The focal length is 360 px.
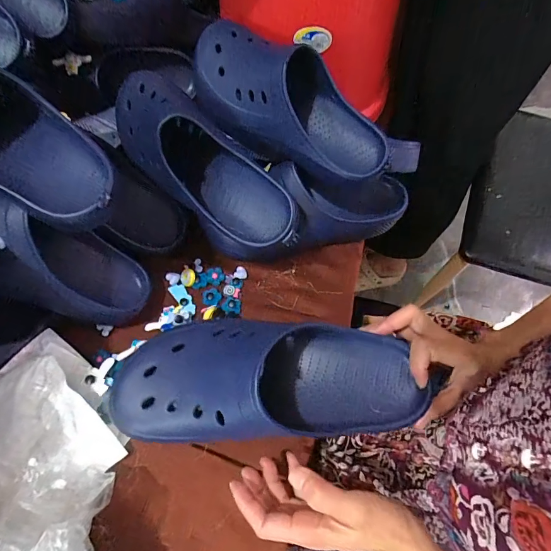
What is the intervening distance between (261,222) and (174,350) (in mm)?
183

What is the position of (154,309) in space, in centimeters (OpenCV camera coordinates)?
(-16.5, 4.6, 49.4)

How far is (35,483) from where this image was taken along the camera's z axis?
0.352 meters

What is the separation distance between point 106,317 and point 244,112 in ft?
0.981

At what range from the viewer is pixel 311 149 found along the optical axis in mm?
428

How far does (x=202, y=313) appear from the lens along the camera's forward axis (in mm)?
481

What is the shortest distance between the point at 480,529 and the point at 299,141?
15.39 inches

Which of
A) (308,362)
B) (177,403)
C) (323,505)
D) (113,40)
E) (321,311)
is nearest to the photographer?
(323,505)

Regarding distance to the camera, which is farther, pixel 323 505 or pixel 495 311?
pixel 495 311

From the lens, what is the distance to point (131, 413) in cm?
34.2

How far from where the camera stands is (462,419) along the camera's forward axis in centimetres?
33.4

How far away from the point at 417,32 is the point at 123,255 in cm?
53.2

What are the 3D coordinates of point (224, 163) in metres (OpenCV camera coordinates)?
(-0.067, -0.147, 0.477)

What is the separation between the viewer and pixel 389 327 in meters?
0.369

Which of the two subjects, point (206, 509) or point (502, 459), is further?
point (206, 509)

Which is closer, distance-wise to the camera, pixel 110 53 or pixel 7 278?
pixel 7 278

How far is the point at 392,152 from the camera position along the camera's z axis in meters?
0.497

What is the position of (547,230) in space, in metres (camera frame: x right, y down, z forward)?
(0.559, -0.093, 0.748)

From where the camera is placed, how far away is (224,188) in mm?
467

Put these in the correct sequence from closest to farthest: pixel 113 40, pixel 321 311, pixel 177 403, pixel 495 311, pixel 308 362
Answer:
pixel 177 403, pixel 308 362, pixel 321 311, pixel 113 40, pixel 495 311

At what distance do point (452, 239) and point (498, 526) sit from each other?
112.5 cm

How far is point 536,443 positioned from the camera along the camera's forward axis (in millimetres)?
243

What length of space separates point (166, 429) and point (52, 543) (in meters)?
0.113
